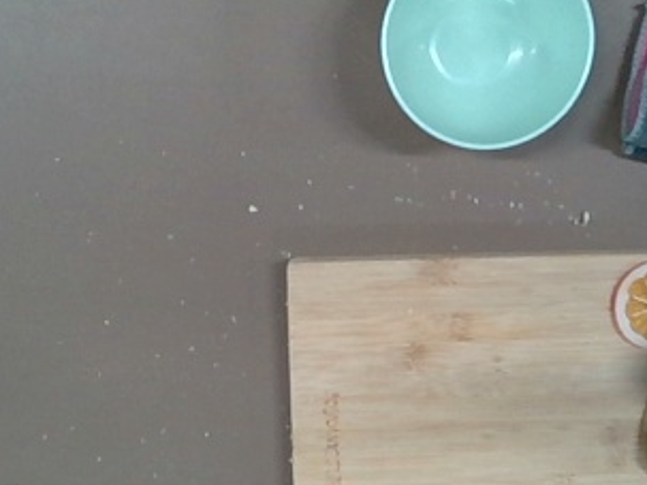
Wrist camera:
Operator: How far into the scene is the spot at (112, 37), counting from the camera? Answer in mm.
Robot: Depth: 512 mm.
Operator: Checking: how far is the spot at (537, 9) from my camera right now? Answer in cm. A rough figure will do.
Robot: Roughly 48 cm from the viewpoint.
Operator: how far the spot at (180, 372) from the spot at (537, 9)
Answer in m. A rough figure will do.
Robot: Around 0.32 m.
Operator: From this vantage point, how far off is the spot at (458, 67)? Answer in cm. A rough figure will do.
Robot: Around 50 cm.
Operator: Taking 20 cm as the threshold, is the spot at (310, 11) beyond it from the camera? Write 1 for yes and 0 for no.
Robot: 1
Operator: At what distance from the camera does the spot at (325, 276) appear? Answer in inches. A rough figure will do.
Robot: Looks like 21 in.
